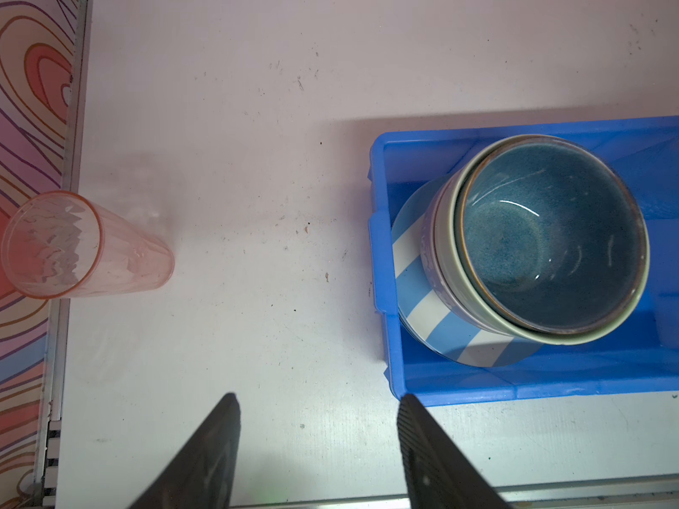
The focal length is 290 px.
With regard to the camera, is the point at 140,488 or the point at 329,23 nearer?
the point at 140,488

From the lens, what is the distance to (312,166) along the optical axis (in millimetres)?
383

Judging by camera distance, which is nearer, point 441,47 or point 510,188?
point 510,188

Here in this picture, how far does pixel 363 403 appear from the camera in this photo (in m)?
0.344

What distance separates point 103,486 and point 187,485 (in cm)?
40.2

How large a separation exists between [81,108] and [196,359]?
1.224ft

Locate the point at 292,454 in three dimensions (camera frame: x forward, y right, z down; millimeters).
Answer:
(331, -56, 217)

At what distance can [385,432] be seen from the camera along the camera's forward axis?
34.1 centimetres

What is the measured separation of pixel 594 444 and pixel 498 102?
0.417m

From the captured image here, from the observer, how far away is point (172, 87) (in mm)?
387

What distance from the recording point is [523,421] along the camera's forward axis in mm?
353

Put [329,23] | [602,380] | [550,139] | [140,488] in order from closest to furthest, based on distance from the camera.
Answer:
[550,139]
[602,380]
[140,488]
[329,23]

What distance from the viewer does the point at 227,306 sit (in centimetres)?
34.9

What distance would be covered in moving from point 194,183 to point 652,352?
59.1cm

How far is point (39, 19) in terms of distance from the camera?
37.7 centimetres

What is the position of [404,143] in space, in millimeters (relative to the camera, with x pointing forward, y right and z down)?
(291, 64, -105)

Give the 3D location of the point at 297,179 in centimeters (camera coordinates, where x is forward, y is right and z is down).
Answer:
(37.9, -5.8, -9.4)

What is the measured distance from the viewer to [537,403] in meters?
0.358

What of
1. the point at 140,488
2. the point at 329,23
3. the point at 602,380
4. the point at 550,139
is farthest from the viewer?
the point at 329,23

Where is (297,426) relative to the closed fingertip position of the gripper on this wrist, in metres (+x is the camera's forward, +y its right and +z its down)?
(0.240, -0.043, 0.140)

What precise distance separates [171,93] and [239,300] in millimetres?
293

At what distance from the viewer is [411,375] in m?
0.301

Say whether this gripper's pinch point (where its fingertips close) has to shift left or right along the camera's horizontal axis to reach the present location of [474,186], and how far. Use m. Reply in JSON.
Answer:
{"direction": "right", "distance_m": 0.112}

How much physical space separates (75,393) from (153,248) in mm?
197

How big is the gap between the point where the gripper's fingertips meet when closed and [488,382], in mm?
238

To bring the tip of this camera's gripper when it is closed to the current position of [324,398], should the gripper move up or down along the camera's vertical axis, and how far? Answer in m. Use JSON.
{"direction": "down", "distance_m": 0.110}
